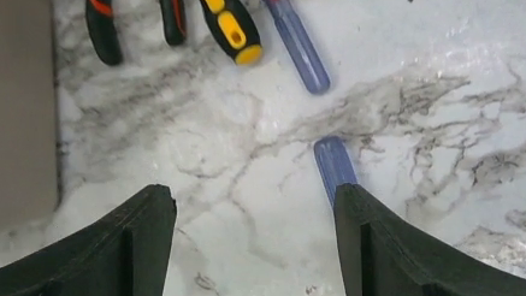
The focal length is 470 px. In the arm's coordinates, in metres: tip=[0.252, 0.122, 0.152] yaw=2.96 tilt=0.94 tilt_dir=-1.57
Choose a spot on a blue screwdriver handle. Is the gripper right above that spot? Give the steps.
Blue screwdriver handle: pixel (332, 169)
Where the gripper would land: (318, 176)
Error right in the image: about 0.009 m
Error up in the image: about 0.005 m
Image right, in the arm's axes = (cos(yaw), sin(yaw)) = (cos(2.96), sin(2.96)) = (-0.984, 0.181)
Image up, in the arm's axes = (-sin(yaw), cos(yaw)) = (-0.181, -0.984)
Move = error right * image right + error up * image up = 0.009 * (-0.984, 0.181) + 0.005 * (-0.181, -0.984) = (-0.010, -0.003) m
New position = tip + move = (0.252, 0.122) + (-0.010, -0.003) = (0.242, 0.119) m
Distance to move = sqrt((-0.010)^2 + (-0.003)^2) = 0.010 m
Lined up (within 0.02 m)? 0.010 < 0.02, so yes
